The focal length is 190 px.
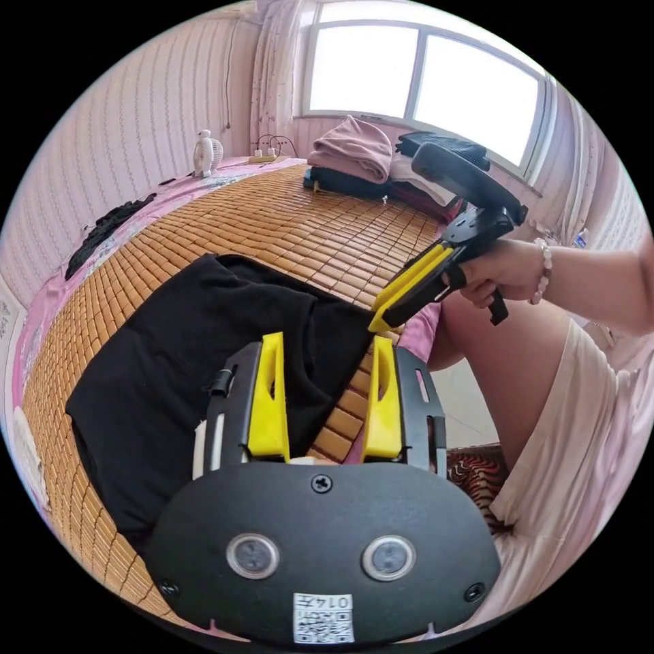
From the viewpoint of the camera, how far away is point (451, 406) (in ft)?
2.993

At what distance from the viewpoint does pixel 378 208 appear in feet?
2.083

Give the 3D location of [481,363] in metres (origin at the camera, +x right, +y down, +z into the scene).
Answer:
(0.321, 0.063, 0.327)

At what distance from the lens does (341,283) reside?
374 mm

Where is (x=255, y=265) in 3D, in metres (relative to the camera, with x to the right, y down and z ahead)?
(-0.156, -0.143, 0.373)

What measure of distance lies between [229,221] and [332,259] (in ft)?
1.296

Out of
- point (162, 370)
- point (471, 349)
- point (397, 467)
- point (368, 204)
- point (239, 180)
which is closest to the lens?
point (397, 467)

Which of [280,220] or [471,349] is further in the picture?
[280,220]

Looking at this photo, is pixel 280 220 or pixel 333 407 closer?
pixel 333 407

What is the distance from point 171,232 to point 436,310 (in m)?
0.856

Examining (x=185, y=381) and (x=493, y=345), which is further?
(x=493, y=345)

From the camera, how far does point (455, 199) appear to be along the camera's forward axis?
540 mm

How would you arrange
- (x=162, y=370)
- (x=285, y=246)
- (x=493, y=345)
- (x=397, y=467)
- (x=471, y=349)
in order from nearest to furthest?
(x=397, y=467) < (x=162, y=370) < (x=493, y=345) < (x=471, y=349) < (x=285, y=246)

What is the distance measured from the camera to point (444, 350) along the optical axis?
0.478 m

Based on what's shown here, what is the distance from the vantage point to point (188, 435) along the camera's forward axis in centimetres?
18.9

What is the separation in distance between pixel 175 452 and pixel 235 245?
0.466 metres

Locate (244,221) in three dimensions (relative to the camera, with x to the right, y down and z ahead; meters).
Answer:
(-0.266, -0.350, 0.509)

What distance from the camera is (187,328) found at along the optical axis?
0.883 ft

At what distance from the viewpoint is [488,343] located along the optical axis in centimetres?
30.2

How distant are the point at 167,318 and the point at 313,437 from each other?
0.314 meters

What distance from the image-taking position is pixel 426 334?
358mm

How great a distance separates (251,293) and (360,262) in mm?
251

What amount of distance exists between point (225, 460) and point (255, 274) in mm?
361
